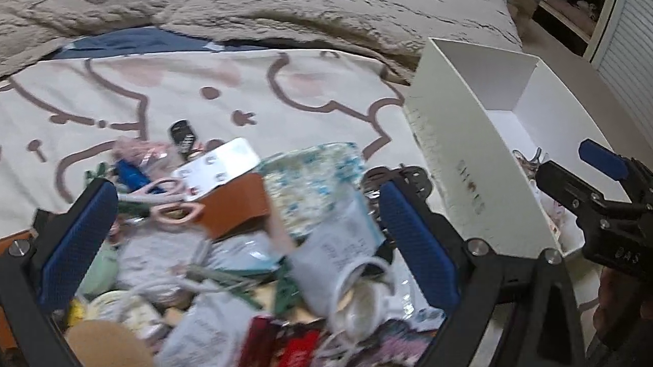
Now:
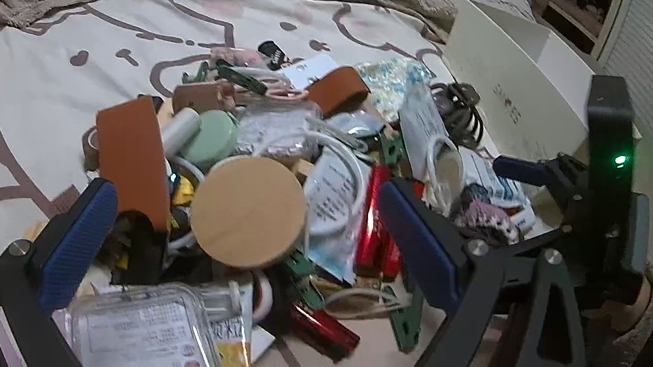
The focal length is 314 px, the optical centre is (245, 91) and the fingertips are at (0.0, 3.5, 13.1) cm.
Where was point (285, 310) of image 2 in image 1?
out of view
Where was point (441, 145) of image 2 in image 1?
[362, 270]
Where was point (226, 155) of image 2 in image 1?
[105, 289]
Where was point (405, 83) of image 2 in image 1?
[331, 181]
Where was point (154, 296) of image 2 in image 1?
out of view
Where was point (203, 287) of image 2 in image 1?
out of view
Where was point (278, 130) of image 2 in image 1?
[160, 262]
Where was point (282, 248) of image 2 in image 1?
out of view
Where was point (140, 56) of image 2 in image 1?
[49, 148]
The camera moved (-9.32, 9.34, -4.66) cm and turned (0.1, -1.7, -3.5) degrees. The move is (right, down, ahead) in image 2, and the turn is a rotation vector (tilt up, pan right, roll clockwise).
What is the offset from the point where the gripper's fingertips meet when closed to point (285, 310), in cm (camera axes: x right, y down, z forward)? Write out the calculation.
Match in image 1: out of view, so can't triangulate
Depth ≈ 14.8 cm
Right of the camera ≈ 2.3 cm
Down from the camera ≈ 12.7 cm
Offset = (right, down, depth) − fingertips = (2.3, 12.7, 14.8) − (0.0, 3.5, 13.1) = (2.3, 9.2, 1.7) cm
Between the fingers? no
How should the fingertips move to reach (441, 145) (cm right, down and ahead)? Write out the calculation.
Match in image 1: (362, 270)
Lens distortion: too large to triangulate
Depth ≈ 25.0 cm
Right of the camera ≈ 18.3 cm
Down from the camera ≈ 5.1 cm
Offset = (right, down, depth) − fingertips = (18.3, 5.1, 25.0) − (0.0, 3.5, 13.1) = (18.3, 1.6, 11.9) cm
Between the fingers? no
